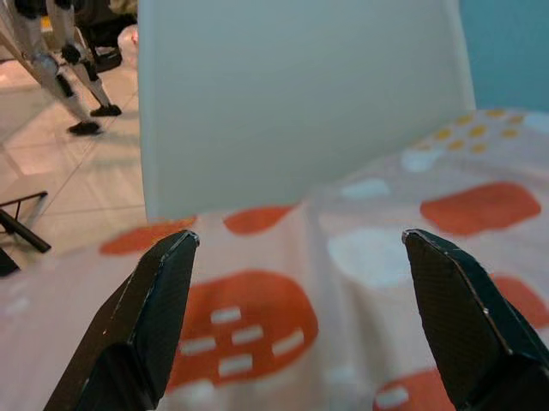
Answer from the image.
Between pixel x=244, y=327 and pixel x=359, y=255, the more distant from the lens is pixel x=359, y=255.
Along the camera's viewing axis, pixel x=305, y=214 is twenty-seven centimetres out.
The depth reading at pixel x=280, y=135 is thirty-three centimetres.
